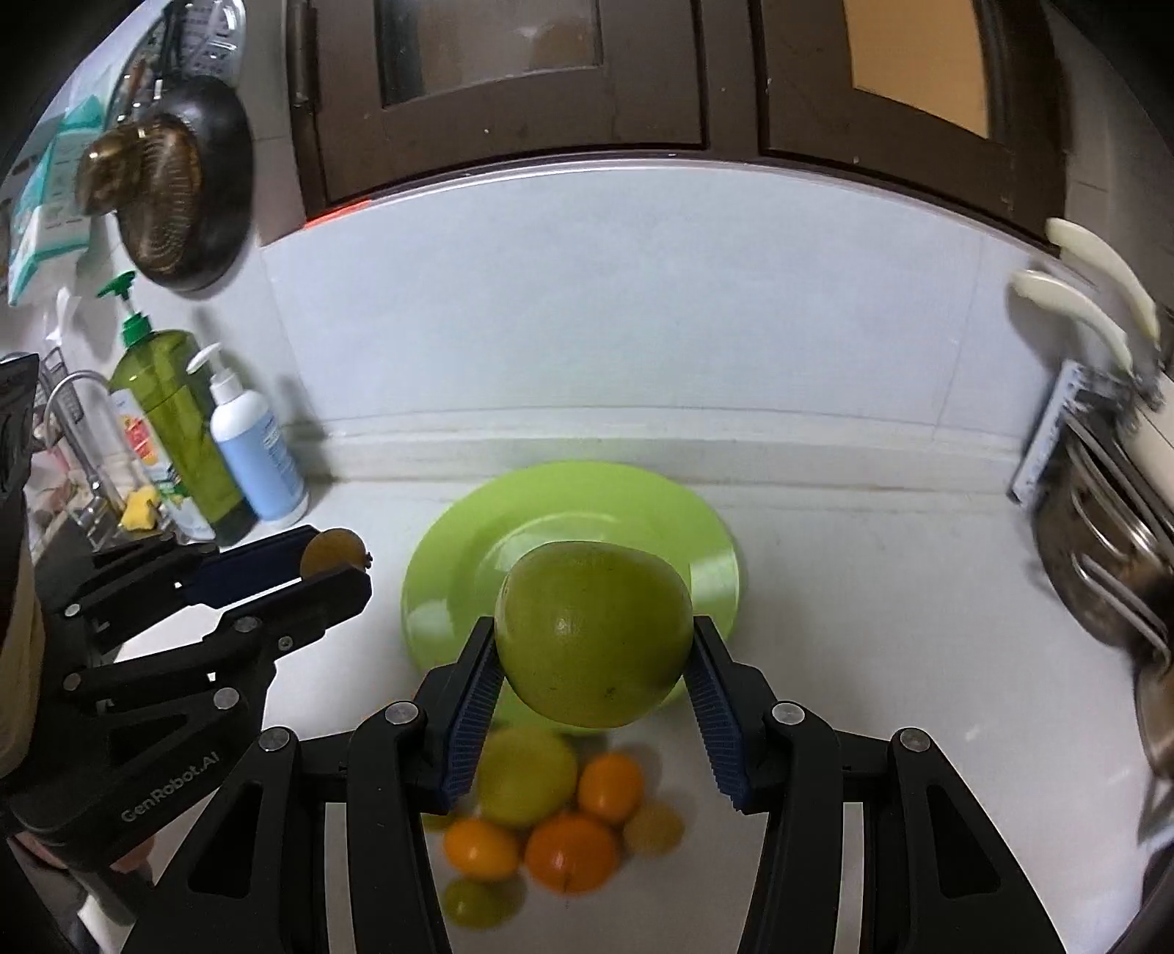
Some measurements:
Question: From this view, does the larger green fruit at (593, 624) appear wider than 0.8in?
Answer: yep

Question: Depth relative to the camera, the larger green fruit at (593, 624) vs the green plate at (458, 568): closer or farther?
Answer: closer

